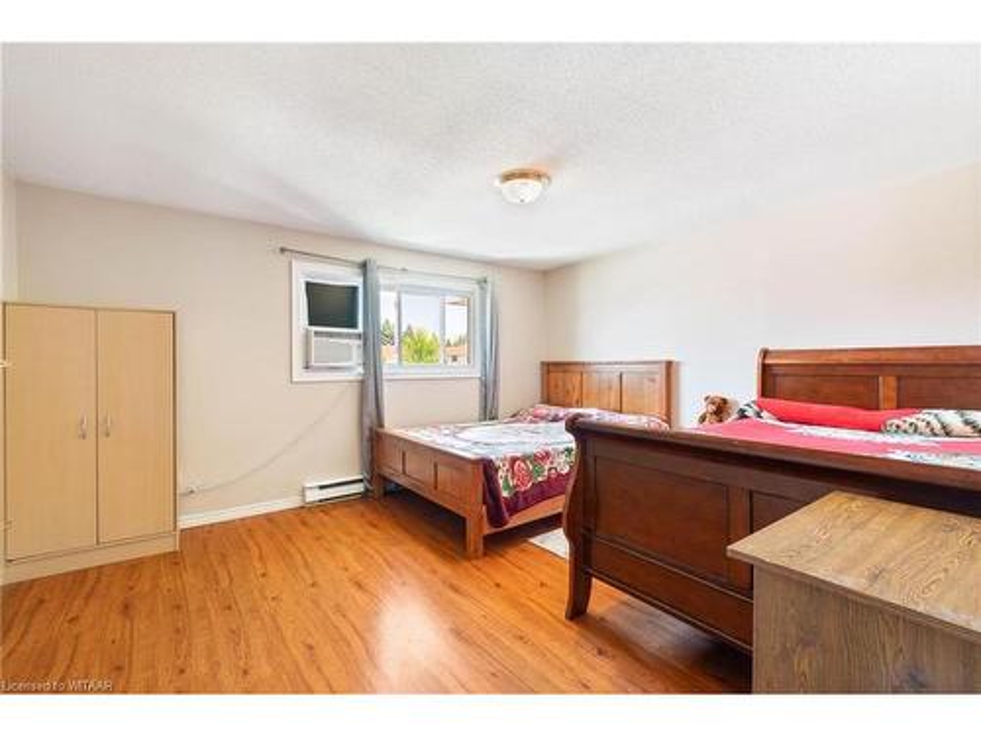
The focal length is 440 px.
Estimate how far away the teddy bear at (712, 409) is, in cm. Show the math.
Endpoints: (701, 411), (731, 411)
Physical span: about 24.1 cm
Span in pixels = 731 - 701 = 30 px
Depth = focal length * physical span / span in pixels = 440 * 24.1 / 30 = 353.5 cm
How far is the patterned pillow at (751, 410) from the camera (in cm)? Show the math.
Endpoints: (730, 418), (778, 420)
Physical span: about 32.4 cm
Span in pixels = sqrt((778 - 730)^2 + (420 - 418)^2) = 48 px
Depth = focal length * physical span / span in pixels = 440 * 32.4 / 48 = 297.0 cm
